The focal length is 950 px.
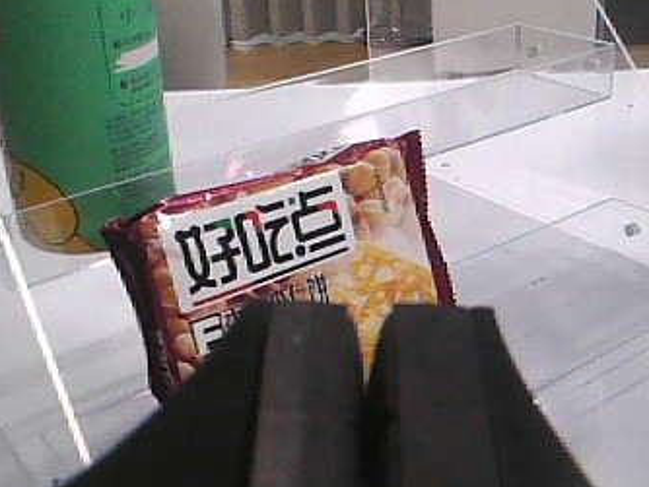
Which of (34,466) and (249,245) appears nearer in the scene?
(249,245)

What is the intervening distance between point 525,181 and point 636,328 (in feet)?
0.673

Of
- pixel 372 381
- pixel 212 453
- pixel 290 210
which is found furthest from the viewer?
pixel 290 210

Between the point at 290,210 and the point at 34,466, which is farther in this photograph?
the point at 34,466

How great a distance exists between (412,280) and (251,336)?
303 millimetres

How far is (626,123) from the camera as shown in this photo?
30.30 inches

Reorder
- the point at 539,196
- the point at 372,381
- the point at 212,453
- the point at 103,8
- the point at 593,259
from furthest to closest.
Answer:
the point at 539,196 > the point at 593,259 > the point at 103,8 > the point at 372,381 > the point at 212,453

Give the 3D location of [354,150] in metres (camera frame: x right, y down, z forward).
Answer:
(0.013, -0.039, 0.401)

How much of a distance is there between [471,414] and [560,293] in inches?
17.68

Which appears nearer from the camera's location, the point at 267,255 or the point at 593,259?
the point at 267,255

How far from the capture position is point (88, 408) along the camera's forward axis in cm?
46.7

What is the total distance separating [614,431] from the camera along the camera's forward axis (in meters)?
0.418

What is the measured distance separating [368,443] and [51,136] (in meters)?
0.298

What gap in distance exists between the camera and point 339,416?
94 mm

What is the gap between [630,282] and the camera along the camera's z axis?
0.533 m

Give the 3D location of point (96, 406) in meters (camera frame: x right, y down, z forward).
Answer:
(-0.108, 0.076, 0.468)

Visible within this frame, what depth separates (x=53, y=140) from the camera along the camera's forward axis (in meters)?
0.365

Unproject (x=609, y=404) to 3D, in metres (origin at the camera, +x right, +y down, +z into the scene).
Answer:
(0.129, 0.072, 0.435)

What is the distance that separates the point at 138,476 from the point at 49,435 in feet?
1.278

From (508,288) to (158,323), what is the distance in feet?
0.809

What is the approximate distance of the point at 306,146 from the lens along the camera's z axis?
408 mm

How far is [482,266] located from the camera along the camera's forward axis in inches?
22.19

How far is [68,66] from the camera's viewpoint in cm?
35.4
